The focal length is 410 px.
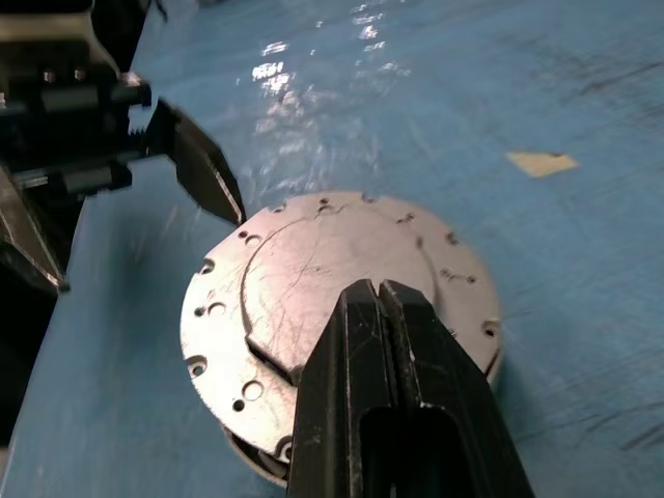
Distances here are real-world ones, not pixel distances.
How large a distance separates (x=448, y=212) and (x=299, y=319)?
0.401ft

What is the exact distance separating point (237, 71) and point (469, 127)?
277 mm

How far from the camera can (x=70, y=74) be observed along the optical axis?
0.498 feet

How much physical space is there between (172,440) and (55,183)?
116 millimetres

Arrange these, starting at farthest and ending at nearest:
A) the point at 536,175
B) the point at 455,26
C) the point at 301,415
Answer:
the point at 455,26 → the point at 536,175 → the point at 301,415

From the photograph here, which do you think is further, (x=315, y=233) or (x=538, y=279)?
(x=538, y=279)

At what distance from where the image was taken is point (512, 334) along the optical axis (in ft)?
0.499

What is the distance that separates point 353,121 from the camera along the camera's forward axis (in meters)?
0.290

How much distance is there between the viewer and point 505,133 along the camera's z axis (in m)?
0.240

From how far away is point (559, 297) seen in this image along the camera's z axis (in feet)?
0.510

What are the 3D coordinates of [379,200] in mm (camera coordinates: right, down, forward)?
(18, -17, 144)

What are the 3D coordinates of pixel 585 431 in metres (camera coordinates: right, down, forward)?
(0.081, 0.057, 0.127)

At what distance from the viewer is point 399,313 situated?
2.95 inches

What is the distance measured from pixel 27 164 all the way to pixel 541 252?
211mm

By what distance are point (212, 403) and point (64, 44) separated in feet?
0.498

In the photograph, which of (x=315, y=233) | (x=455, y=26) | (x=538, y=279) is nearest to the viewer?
(x=315, y=233)

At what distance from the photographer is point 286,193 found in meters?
0.251

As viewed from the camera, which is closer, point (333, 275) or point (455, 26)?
point (333, 275)

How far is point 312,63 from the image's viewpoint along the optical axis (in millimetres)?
387

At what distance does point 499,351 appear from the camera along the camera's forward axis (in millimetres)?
107

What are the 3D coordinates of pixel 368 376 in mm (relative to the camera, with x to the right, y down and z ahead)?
(6, 20, 64)

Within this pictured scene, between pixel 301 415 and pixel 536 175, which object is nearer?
pixel 301 415

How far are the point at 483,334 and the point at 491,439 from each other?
0.056 m
